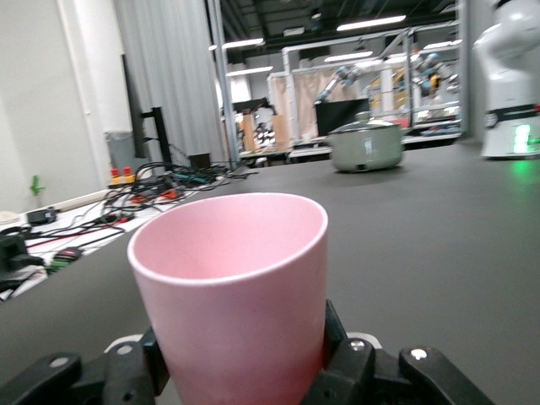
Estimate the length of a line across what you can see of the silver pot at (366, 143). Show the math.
Real size: about 23.3 cm
Opposite edges: (328, 141), (401, 141)
Apparent size = 401 - 328 = 73 px
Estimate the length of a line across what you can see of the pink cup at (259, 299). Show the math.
Real size: about 5.5 cm
Opposite edges: (143, 299), (325, 299)
Apparent size = 325 - 143 = 182 px
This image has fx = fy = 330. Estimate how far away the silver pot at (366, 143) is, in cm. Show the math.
Depth = focal length * real size / apparent size = 330 * 23.3 / 73 = 105.3 cm
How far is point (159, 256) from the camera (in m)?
0.12
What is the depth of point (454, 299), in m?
0.27
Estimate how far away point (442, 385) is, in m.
0.09
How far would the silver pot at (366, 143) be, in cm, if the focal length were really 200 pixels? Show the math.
Depth = focal length * real size / apparent size = 200 * 23.3 / 73 = 63.8 cm
